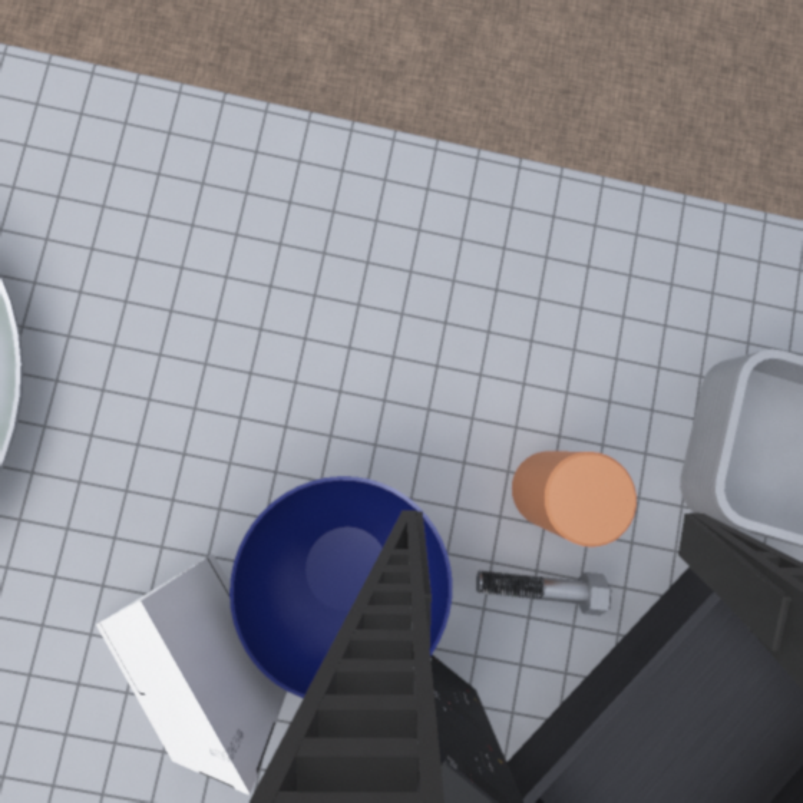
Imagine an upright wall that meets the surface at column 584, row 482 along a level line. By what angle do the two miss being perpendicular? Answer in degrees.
Roughly 0°.

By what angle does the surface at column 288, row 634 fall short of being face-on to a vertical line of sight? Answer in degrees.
Roughly 49°.

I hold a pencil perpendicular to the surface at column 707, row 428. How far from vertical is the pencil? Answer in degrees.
Roughly 90°.

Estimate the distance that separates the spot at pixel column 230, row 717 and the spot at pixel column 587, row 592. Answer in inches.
Roughly 7.0 in.

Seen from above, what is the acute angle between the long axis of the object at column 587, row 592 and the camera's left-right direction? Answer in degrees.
Roughly 7°.

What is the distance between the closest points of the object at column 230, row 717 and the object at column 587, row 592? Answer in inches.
Roughly 4.3 in.

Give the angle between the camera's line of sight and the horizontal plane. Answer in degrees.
Roughly 84°.

